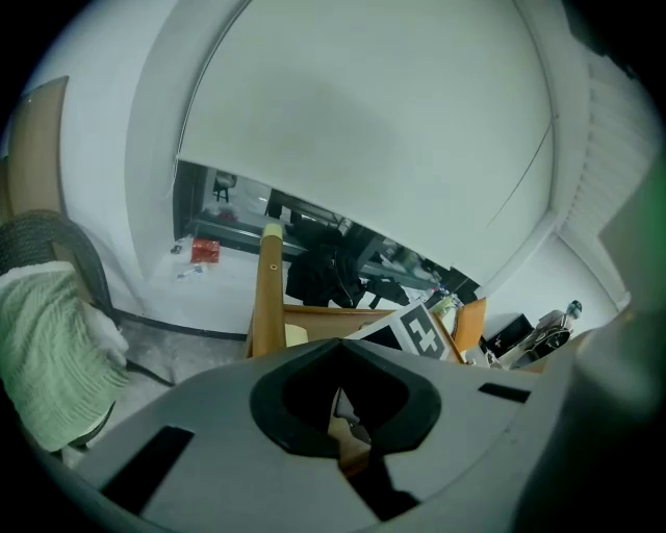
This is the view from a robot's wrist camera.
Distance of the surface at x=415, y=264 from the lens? ~163.5 cm
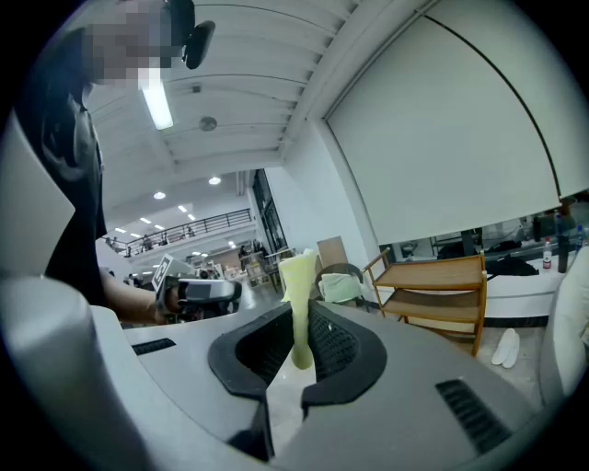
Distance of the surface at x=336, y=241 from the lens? ~179.5 cm
